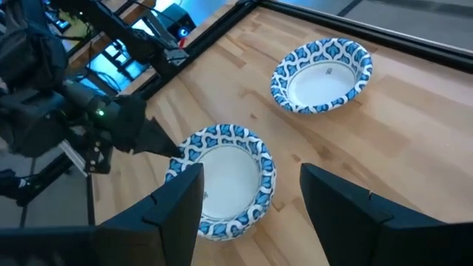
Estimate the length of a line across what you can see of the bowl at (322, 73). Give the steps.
Physical size: about 18.1 cm
Edge pixels: (272, 94), (370, 56)
Size in pixels = sqrt((370 - 272)^2 + (94 - 56)^2) = 105 px
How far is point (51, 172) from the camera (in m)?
0.761
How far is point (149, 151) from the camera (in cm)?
35.0
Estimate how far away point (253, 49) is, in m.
0.660
